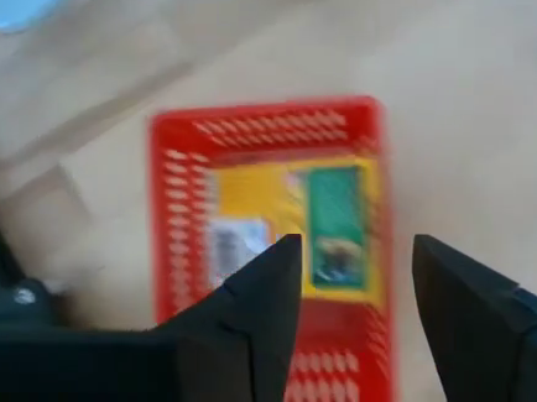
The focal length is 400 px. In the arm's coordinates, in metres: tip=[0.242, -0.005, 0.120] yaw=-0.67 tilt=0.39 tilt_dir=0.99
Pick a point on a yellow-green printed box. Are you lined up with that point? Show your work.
Yellow-green printed box: at (290, 224)
Where the gripper would land: (347, 230)
Error right in the image ≈ -0.030 m
Error up in the image ≈ 0.002 m
Image right, in the arm's axes = (cos(yaw), sin(yaw)) = (cos(-0.67), sin(-0.67)) = (0.784, -0.621)
Image up, in the arm's axes = (-sin(yaw), cos(yaw)) = (0.621, 0.784)
Move = error right * image right + error up * image up = -0.030 * (0.784, -0.621) + 0.002 * (0.621, 0.784) = (-0.022, 0.020) m
Target = tip + move = (0.242, -0.005) + (-0.022, 0.020) = (0.220, 0.015) m
Length of the move = sqrt((-0.022)^2 + 0.020^2) = 0.030 m
Lined up (within 0.02 m)? 0.030 >= 0.02, so no
